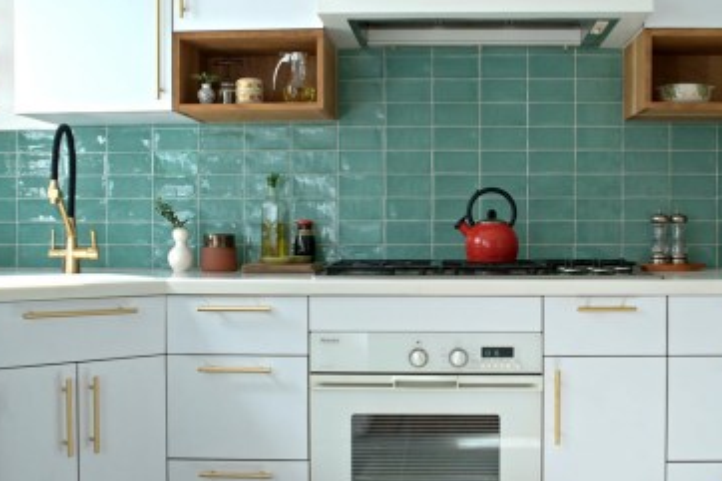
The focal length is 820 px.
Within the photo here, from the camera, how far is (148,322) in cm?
234

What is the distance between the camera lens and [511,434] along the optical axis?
2.25 metres

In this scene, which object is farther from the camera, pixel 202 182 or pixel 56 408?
pixel 202 182

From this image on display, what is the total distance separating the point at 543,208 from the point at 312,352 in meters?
1.05

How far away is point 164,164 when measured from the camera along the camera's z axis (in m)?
3.01

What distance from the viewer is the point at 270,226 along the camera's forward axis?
2863 mm

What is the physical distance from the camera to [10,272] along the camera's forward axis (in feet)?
9.43

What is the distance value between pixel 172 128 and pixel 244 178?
32 cm

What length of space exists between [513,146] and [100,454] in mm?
1649

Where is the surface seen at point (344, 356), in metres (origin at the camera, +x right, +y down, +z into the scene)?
(-0.04, 0.32, 2.29)

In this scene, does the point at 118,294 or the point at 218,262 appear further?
the point at 218,262

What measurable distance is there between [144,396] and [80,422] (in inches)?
6.8

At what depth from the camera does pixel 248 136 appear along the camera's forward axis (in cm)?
297

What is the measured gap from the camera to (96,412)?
2261mm

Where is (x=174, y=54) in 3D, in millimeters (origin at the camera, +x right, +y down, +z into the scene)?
(-579, -580, 2624)

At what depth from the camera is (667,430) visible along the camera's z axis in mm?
2210

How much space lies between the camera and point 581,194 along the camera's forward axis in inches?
112

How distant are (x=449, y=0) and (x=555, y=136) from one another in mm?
721

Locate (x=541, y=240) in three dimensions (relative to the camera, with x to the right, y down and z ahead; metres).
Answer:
(0.64, 0.00, 2.86)

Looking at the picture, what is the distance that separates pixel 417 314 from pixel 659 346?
0.67m

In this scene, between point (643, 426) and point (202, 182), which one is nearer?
point (643, 426)
